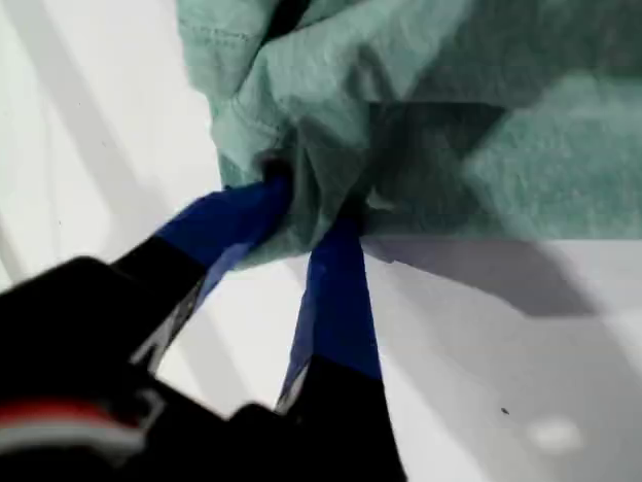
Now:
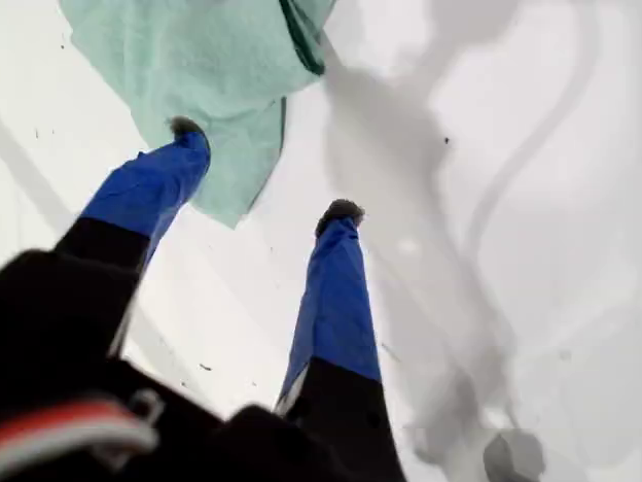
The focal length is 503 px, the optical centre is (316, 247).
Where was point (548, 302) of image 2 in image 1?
out of view
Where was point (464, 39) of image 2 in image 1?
out of view
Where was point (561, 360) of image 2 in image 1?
out of view
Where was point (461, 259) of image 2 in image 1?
out of view
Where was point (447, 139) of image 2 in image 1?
out of view
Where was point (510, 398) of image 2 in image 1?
out of view
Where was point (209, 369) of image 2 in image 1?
out of view
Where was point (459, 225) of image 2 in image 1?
out of view
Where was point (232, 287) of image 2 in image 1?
out of view
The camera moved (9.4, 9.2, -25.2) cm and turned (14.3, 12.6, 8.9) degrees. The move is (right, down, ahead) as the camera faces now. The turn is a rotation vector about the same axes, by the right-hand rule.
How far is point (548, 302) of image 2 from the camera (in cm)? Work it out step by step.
Match in image 1: out of view, so can't triangulate
Depth by eye: about 27.7 cm
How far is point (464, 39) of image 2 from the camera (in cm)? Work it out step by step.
Match in image 1: out of view, so can't triangulate
Depth by eye: about 25.8 cm
